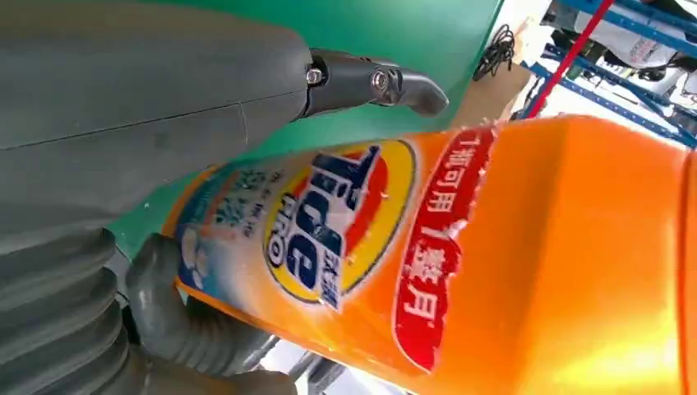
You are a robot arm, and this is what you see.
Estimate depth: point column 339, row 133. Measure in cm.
Roughly 49.8 cm from the viewpoint.
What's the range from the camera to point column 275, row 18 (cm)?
Roughly 29.3 cm from the viewpoint.
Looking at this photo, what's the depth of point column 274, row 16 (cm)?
Looks like 29.2 cm.
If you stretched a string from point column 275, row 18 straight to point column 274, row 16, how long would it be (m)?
Approximately 0.002 m.
